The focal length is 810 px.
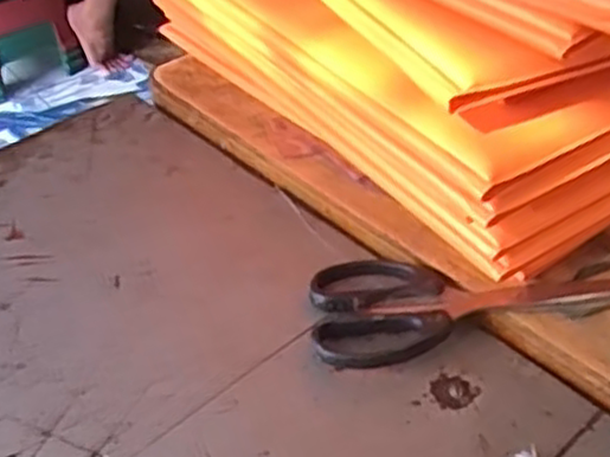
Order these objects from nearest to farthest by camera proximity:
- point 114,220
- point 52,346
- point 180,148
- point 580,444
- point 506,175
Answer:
point 506,175, point 580,444, point 52,346, point 114,220, point 180,148

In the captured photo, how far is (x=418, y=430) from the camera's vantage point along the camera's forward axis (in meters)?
0.383

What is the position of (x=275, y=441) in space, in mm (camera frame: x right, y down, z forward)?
(-14, 99, 378)

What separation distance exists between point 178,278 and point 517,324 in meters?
0.186

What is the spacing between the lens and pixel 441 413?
389mm

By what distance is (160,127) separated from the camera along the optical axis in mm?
575

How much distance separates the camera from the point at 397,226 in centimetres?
47.4

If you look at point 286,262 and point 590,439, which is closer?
point 590,439

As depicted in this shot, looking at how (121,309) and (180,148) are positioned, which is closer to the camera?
(121,309)

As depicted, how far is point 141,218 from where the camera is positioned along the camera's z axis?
49.3 centimetres

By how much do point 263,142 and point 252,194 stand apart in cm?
4.1

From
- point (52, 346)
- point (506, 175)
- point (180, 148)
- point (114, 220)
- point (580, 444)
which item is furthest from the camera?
point (180, 148)

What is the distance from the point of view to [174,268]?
1.518 feet

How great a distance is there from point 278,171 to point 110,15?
6.209ft

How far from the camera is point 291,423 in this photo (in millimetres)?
385

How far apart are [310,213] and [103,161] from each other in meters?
0.145

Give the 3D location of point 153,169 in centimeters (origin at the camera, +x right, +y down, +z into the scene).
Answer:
(-9.8, -3.8, 52.8)

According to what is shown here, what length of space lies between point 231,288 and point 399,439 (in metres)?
0.127

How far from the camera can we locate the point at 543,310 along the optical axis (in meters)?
0.416

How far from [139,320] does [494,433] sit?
19.1 cm

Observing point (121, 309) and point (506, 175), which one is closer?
point (506, 175)

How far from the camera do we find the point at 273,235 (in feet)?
1.578

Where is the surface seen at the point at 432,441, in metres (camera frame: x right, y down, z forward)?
(0.060, 0.100, 0.378)
